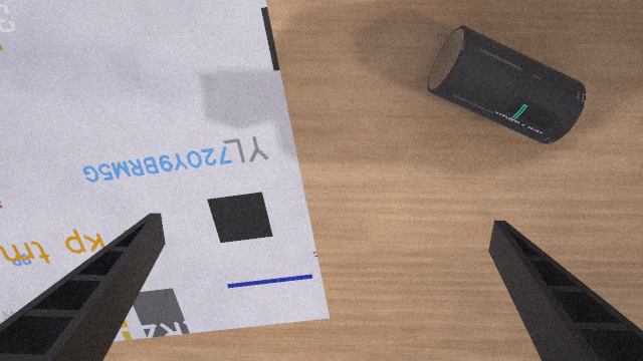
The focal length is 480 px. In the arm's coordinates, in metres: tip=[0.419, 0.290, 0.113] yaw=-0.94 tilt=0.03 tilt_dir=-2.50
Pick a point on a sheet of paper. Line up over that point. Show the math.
Sheet of paper: at (154, 143)
Where the gripper would land: (328, 128)
Error right in the picture ≈ -0.074 m
Error up in the picture ≈ -0.009 m
Picture right, in the arm's axes = (cos(yaw), sin(yaw)) = (cos(-0.94), sin(-0.94)) = (0.590, -0.808)
Picture up, in the arm's axes = (-sin(yaw), cos(yaw)) = (0.808, 0.590)
Move = error right × picture right + error up × picture up = -0.074 × (0.590, -0.808) + (-0.009) × (0.808, 0.590) = (-0.051, 0.054) m
New position = tip + move = (0.419, 0.290) + (-0.051, 0.054) = (0.368, 0.344) m
Length of the move = √((-0.051)² + 0.054²) = 0.074 m
Lined up already (within 0.02 m)? 0.074 ≥ 0.02, so no
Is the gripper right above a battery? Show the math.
Battery: at (505, 86)
Where the gripper would land: (328, 128)
Error right in the picture ≈ 0.061 m
Error up in the picture ≈ 0.026 m
Picture right, in the arm's axes = (cos(yaw), sin(yaw)) = (cos(-0.94), sin(-0.94)) = (0.590, -0.808)
Picture up, in the arm's axes = (-sin(yaw), cos(yaw)) = (0.808, 0.590)
Move = error right × picture right + error up × picture up = 0.061 × (0.590, -0.808) + 0.026 × (0.808, 0.590) = (0.057, -0.034) m
New position = tip + move = (0.419, 0.290) + (0.057, -0.034) = (0.476, 0.256) m
Length of the move = √(0.057² + (-0.034)²) = 0.066 m
Lined up (within 0.02 m)? 0.066 ≥ 0.02, so no
